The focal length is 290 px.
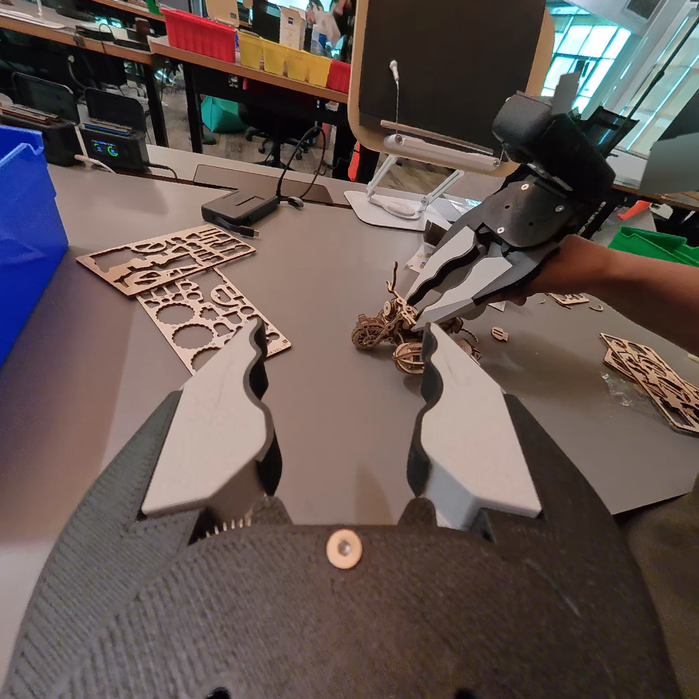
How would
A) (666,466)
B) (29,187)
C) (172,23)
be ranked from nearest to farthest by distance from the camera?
(29,187) < (666,466) < (172,23)

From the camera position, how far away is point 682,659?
0.578ft

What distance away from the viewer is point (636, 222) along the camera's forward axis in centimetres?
255.1

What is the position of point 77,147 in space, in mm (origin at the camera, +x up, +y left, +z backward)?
(307, 414, -446)

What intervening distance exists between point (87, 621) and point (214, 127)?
4.089 metres

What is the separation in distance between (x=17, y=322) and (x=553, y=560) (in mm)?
351

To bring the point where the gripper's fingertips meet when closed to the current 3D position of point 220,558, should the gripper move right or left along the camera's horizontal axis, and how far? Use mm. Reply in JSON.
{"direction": "left", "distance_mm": 21}

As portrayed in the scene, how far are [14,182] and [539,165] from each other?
38.3cm

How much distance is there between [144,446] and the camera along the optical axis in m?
0.072

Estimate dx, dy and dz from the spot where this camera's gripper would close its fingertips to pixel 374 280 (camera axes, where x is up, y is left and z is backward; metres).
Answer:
(0.083, -0.035, -0.264)

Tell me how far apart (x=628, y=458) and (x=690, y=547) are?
0.080m

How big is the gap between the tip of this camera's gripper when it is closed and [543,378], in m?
0.310

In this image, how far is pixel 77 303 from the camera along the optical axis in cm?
26.8

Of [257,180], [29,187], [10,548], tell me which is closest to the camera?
[10,548]

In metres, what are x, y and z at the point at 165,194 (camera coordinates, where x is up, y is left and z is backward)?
(0.238, 0.283, -0.452)

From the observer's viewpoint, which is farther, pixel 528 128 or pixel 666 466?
pixel 666 466

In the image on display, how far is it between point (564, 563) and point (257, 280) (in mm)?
358

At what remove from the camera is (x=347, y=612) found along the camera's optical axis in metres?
0.043

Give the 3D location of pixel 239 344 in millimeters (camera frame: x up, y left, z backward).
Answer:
(2, 42, -111)

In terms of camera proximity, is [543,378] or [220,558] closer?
[220,558]

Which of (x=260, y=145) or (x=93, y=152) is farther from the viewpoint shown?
(x=260, y=145)

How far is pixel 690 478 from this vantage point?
0.290 meters

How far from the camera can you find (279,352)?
283mm

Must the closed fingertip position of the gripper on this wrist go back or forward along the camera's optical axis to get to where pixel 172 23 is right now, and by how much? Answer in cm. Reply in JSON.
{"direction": "forward", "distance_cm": 102.5}

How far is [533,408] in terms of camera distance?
0.310 meters

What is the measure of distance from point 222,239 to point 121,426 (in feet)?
0.925

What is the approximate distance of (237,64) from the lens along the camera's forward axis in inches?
49.47
